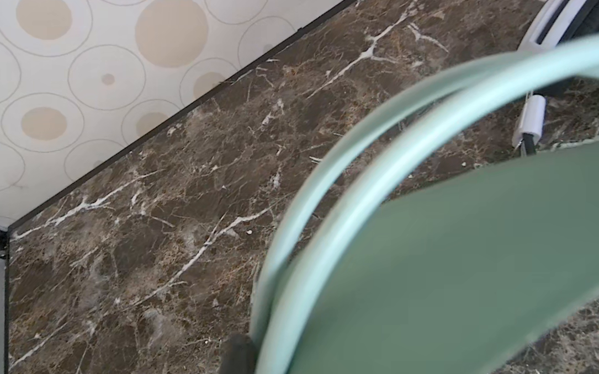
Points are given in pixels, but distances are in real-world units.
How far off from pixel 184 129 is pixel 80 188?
18.8 centimetres

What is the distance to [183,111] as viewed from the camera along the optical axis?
0.571 meters

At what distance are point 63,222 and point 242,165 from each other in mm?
295

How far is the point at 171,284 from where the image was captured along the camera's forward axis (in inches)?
17.83

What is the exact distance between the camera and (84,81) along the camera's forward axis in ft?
1.569

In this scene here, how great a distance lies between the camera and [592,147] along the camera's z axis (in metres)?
0.085

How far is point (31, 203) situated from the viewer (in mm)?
583

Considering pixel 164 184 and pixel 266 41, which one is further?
pixel 266 41

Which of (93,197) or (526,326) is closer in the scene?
(526,326)

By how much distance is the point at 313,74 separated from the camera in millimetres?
515

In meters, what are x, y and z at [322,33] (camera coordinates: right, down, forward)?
(0.032, -0.216, 0.540)

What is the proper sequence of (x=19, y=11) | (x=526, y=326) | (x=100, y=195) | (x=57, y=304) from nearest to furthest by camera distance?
(x=526, y=326) → (x=19, y=11) → (x=57, y=304) → (x=100, y=195)

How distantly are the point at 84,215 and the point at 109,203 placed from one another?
0.148 feet

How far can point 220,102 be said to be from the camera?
542 millimetres

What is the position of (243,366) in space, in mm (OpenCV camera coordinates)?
(-11, 32, 75)

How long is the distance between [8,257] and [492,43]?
2.409ft

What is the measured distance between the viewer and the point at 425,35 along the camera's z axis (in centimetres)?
49.0

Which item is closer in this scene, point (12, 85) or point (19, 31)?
point (19, 31)

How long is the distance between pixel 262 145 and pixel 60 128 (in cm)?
30.5

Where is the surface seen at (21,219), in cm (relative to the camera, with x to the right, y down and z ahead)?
(-46.9, 5.1, 58.8)

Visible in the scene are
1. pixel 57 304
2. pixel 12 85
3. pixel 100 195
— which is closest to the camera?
pixel 12 85

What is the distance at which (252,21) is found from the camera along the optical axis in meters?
0.537

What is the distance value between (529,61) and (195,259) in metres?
0.436
